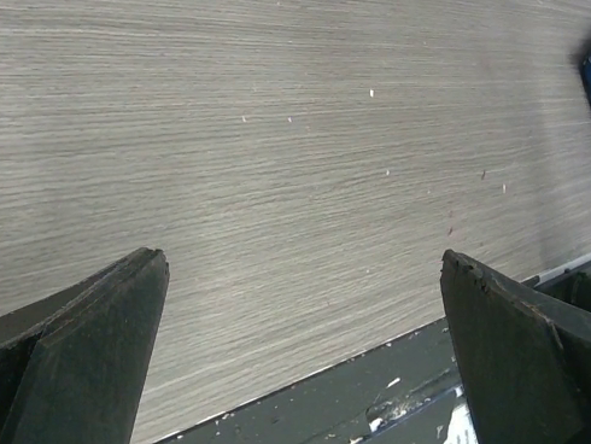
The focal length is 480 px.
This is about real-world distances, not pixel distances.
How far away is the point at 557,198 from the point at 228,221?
15.55 inches

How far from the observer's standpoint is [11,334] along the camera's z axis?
8.4cm

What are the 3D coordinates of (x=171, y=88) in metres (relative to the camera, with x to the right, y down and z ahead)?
(-0.071, -0.076, 0.270)

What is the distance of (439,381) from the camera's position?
0.392 meters

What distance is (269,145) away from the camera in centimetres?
30.5

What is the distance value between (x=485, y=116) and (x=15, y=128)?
1.247 ft

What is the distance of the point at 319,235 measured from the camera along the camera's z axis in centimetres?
32.6

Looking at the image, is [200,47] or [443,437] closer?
[200,47]

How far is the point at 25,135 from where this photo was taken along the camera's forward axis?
23.1 centimetres

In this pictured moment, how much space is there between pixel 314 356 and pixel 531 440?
24.0 cm

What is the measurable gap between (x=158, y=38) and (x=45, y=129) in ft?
0.265

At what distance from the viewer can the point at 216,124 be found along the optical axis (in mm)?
285

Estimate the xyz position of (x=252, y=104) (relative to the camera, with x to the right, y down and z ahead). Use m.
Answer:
(-0.027, -0.075, 0.299)

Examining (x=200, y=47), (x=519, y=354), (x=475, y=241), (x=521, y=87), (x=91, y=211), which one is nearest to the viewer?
(x=519, y=354)

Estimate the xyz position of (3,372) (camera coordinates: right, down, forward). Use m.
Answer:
(-0.044, 0.022, 0.073)

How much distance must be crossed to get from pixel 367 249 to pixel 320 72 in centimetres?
13.2

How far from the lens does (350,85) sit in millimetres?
344

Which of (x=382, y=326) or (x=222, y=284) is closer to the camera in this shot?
(x=222, y=284)

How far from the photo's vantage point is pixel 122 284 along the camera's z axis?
11.7cm

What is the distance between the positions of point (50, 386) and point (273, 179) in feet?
0.756

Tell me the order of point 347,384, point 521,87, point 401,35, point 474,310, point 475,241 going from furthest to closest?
point 521,87
point 475,241
point 401,35
point 347,384
point 474,310

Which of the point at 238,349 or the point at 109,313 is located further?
the point at 238,349

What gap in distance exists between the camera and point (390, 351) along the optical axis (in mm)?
362
